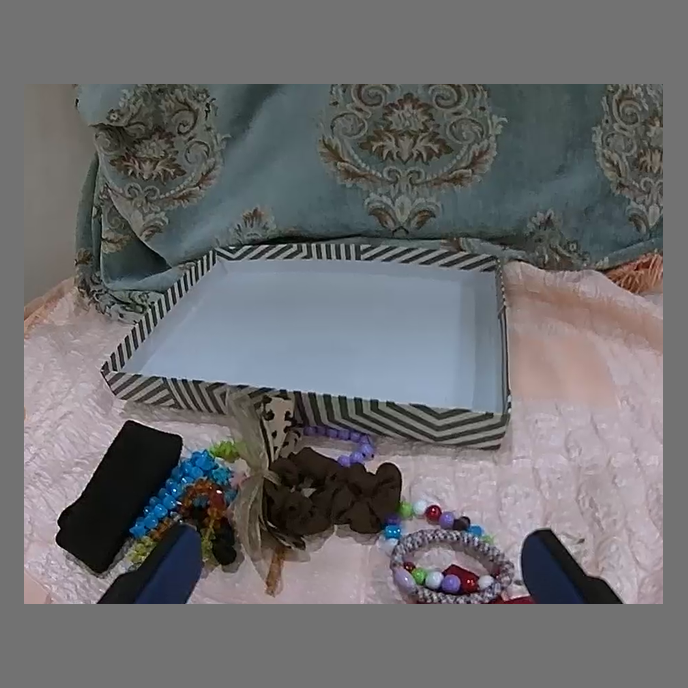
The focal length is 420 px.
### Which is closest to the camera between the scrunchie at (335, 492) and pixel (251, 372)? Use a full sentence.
When the scrunchie at (335, 492) and pixel (251, 372) are compared by distance to the camera, the closer is the scrunchie at (335, 492).

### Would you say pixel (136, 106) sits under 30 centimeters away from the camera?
Nope.

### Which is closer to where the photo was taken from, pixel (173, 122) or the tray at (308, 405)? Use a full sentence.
Comparing how far pixel (173, 122) and the tray at (308, 405) are from the camera, the nearer is the tray at (308, 405).

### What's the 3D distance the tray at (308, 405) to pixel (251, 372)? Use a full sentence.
Taking depth into account, the tray at (308, 405) and pixel (251, 372) are 10.0 centimeters apart.

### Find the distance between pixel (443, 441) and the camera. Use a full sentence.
Relative to the camera, pixel (443, 441) sits at a depth of 26.1 centimeters.

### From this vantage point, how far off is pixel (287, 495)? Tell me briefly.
Pixel (287, 495) has a depth from the camera of 22.3 centimeters.

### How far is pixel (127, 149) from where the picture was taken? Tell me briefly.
The distance between the lens and pixel (127, 149) is 44.3 centimeters.

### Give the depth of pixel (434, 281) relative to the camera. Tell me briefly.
Looking through the camera, pixel (434, 281) is about 43.3 centimeters away.

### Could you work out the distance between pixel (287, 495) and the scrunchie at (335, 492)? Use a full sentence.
The Euclidean distance from pixel (287, 495) to the scrunchie at (335, 492) measures 2.7 centimeters.

